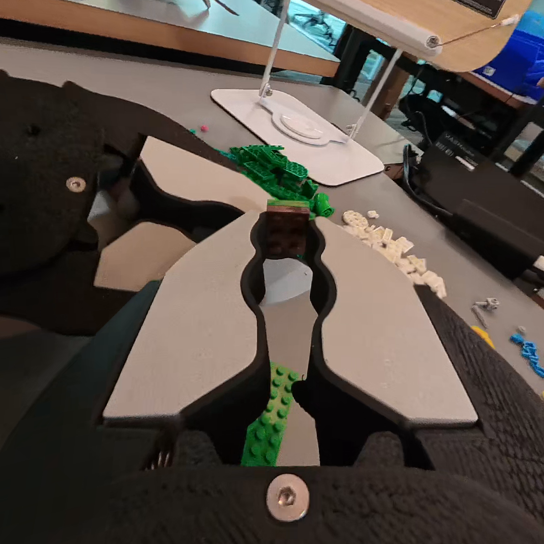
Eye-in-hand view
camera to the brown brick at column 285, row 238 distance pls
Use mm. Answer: It's 143 millimetres away.
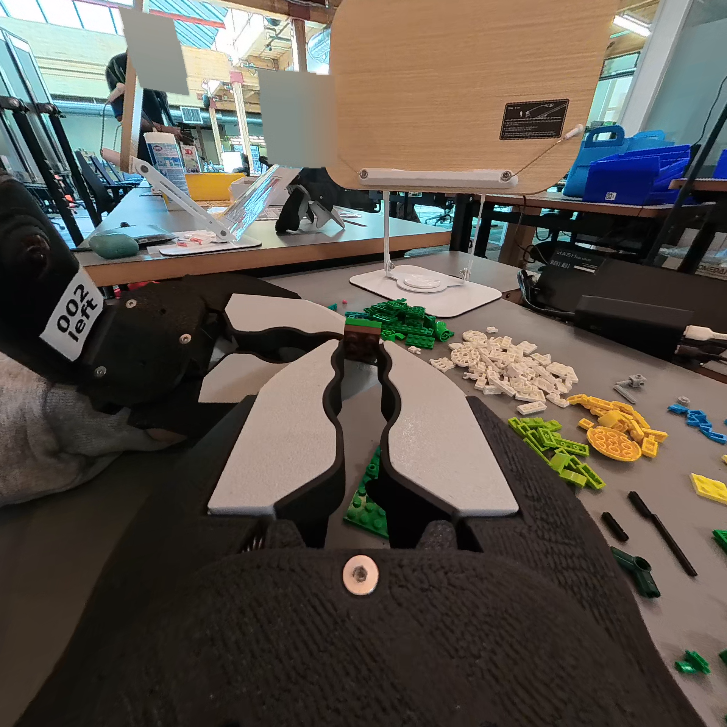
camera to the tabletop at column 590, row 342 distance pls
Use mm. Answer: It's 365 millimetres away.
